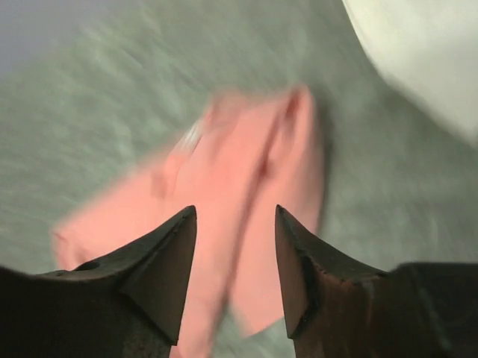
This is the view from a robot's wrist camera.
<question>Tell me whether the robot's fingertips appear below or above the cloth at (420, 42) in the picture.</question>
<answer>below</answer>
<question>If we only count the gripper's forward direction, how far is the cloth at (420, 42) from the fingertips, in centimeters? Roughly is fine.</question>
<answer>12 cm</answer>
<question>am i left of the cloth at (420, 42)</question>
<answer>yes</answer>
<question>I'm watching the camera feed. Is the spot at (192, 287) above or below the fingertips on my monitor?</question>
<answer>below</answer>
